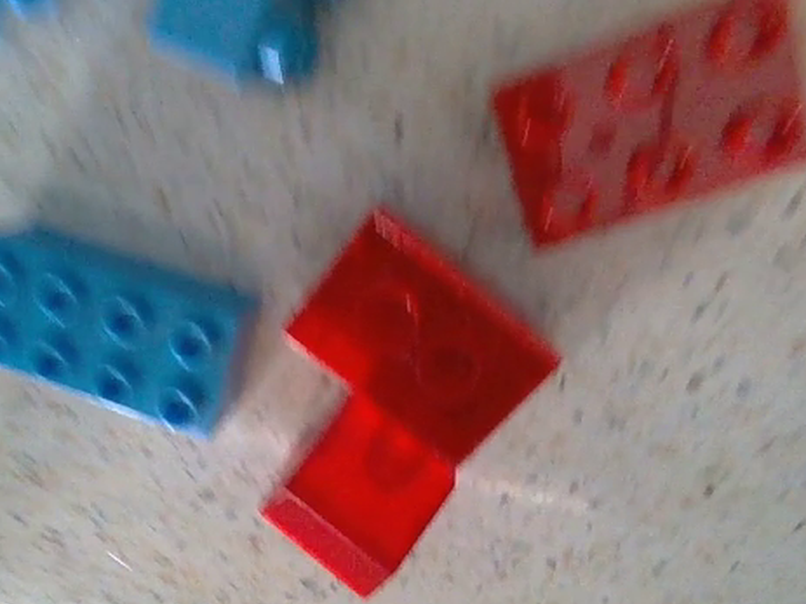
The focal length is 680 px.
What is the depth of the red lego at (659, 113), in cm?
11.3
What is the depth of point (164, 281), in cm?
15.5
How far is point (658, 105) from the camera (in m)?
0.115
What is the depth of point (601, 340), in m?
0.151
